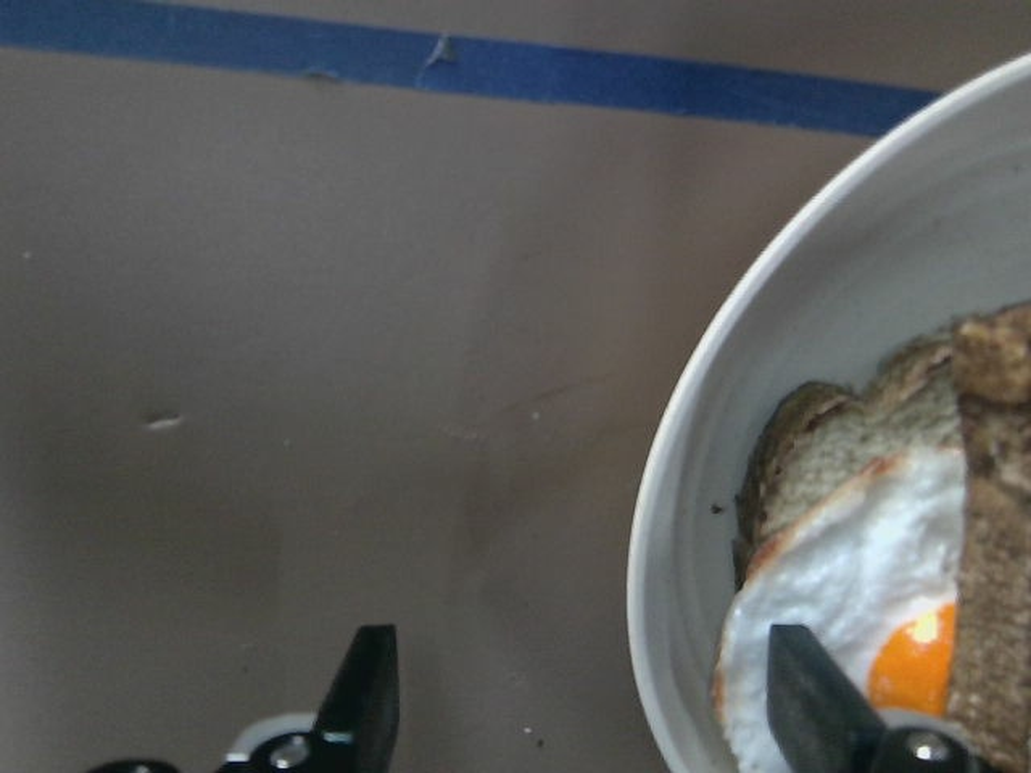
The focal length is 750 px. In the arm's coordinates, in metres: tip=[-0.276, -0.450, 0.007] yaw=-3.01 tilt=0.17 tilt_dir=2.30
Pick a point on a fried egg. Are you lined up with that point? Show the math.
Fried egg: at (838, 564)
Spot straight below the gripper: (567, 621)
Error right in the image ≈ 0.049 m
Error up in the image ≈ 0.025 m
Image right, in the arm's axes = (cos(yaw), sin(yaw)) = (cos(-3.01), sin(-3.01)) = (-0.991, -0.131)
Image up, in the arm's axes = (-sin(yaw), cos(yaw)) = (0.131, -0.991)
Move = error right × image right + error up × image up = 0.049 × (-0.991, -0.131) + 0.025 × (0.131, -0.991) = (-0.045, -0.031) m
Target = tip + move = (-0.276, -0.450) + (-0.045, -0.031) = (-0.321, -0.481) m
Distance to move = √((-0.045)² + (-0.031)²) = 0.055 m
Lined up (within 0.02 m)? 0.055 ≥ 0.02, so no
